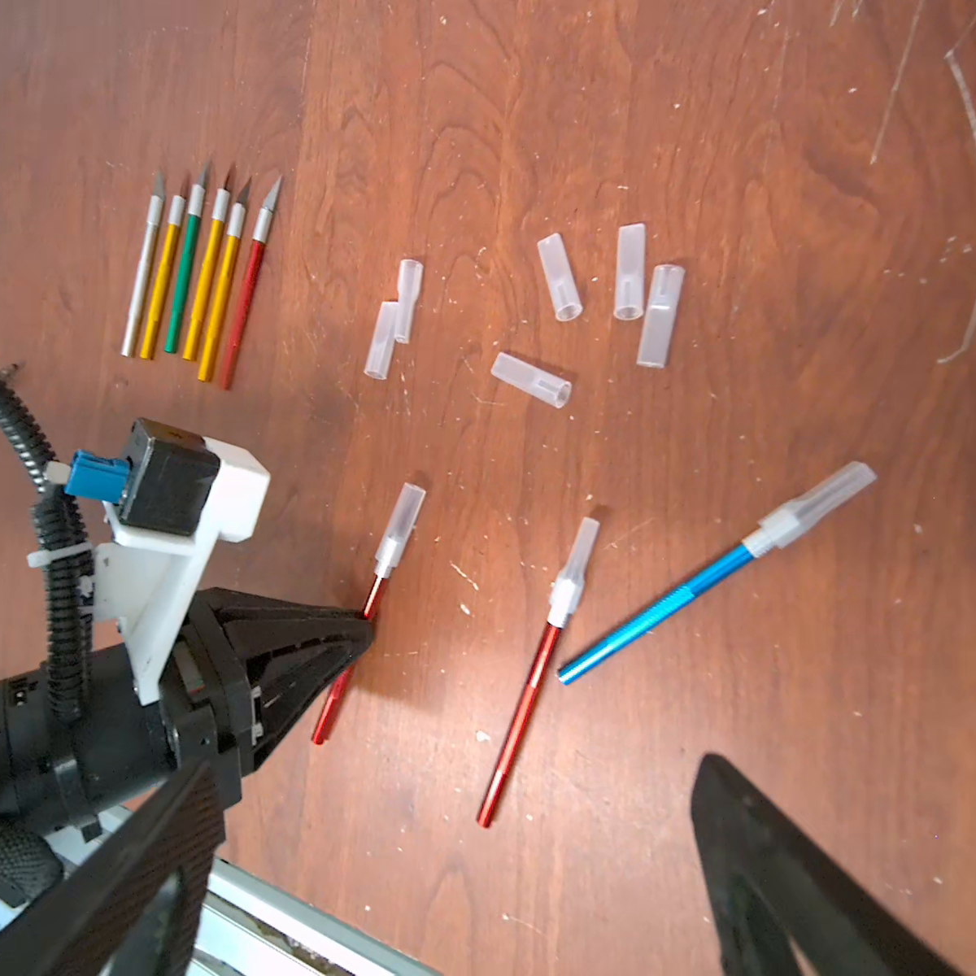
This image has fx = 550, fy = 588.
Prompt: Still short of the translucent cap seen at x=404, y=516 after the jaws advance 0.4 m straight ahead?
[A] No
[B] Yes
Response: A

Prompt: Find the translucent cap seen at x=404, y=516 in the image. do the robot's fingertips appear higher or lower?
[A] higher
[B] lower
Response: B

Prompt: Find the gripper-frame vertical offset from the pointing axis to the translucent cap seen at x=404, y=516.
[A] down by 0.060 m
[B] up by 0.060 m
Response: A

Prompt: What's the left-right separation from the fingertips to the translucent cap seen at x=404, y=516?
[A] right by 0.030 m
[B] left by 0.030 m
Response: B

